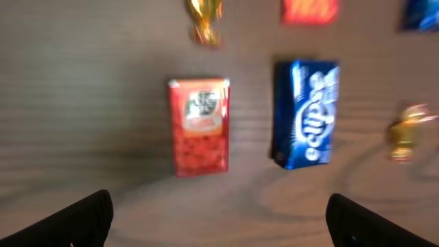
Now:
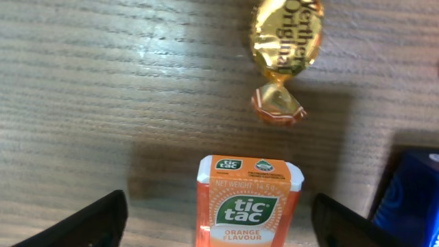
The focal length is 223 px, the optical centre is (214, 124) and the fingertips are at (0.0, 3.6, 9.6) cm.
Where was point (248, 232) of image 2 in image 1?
[206, 120]
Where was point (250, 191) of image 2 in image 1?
[201, 88]
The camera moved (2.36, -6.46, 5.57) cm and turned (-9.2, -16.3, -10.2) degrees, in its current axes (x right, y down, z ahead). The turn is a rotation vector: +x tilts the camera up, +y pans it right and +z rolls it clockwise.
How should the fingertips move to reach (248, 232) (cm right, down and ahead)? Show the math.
Match in image 1: (206, 120)
Lens distortion: small
Corrected for the turn = (206, 120) rotated by (9.2, 16.3, 10.2) degrees = (275, 87)
Disparity in y = 87 - 232 = -145 px
Pixels from centre = 87 - 124 = -37 px
Depth = (focal length × move down - pixels from centre × move ahead) / disparity = (223 × (-6.46) - (-37) × 5.57) / (-145) = (-1440.58 - (-206.09)) / (-145) = -1234.49 / (-145) = 8.5 cm
Right of the camera = (x - centre x) × depth / focal length = (248 - 214) × 8.5 / 223 = 1.3 cm
Down from the camera = (y - centre y) × depth / focal length = (232 - 124) × 8.5 / 223 = 4.1 cm
Offset = (right, down, depth) - fingertips = (1.3, 4.1, 8.5) - (0.0, 3.6, 9.6) = (1.3, 0.5, -1.1) cm
Between the fingers? yes
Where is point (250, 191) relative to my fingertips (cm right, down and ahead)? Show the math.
Match in image 1: (201, 88)
Lens distortion: small
Corrected for the turn = (201, 88) rotated by (9.2, 16.3, 10.2) degrees = (276, 52)
Disparity in y = 52 - 191 = -139 px
Pixels from centre = 52 - 124 = -72 px
Depth = (focal length × move down - pixels from centre × move ahead) / disparity = (223 × (-6.46) - (-72) × 5.57) / (-139) = (-1440.58 - (-401.04)) / (-139) = -1039.54 / (-139) = 7.5 cm
Right of the camera = (x - centre x) × depth / focal length = (250 - 214) × 7.5 / 223 = 1.2 cm
Down from the camera = (y - centre y) × depth / focal length = (191 - 124) × 7.5 / 223 = 2.3 cm
Offset = (right, down, depth) - fingertips = (1.2, 2.3, 7.5) - (0.0, 3.6, 9.6) = (1.2, -1.3, -2.1) cm
Between the fingers? no
